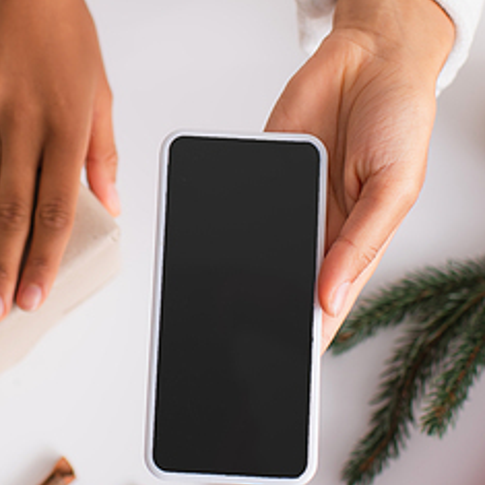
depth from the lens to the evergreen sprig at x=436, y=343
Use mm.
Somewhere near 740 mm.
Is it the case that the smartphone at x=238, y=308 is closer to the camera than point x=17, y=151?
yes
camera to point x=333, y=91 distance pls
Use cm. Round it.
Roughly 67 cm.
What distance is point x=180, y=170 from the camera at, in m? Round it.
0.60 m or so.
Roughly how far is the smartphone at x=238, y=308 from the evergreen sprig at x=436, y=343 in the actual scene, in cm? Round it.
Around 19 cm, point to point.
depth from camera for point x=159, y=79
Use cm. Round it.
79 cm or so.
